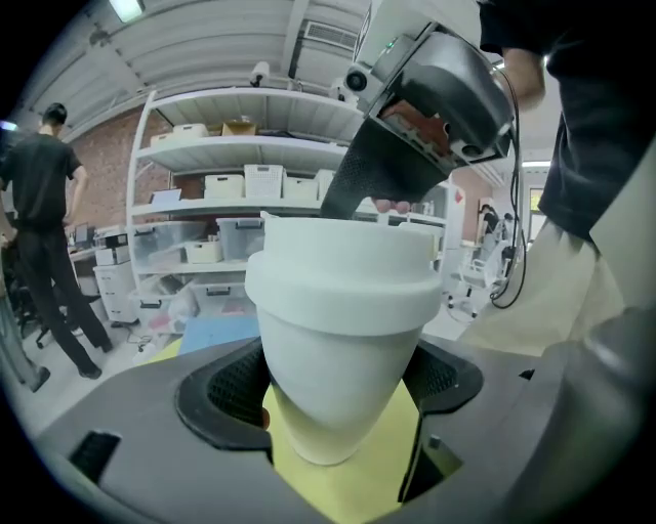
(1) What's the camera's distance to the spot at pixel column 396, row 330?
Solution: 0.066 metres.
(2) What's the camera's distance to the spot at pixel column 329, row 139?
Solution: 1.490 metres.
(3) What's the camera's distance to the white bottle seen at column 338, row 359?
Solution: 0.070 metres.
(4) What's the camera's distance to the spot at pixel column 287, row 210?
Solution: 1.212 metres.
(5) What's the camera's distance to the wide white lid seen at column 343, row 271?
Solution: 0.065 metres.
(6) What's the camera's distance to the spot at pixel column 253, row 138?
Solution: 0.792 metres.
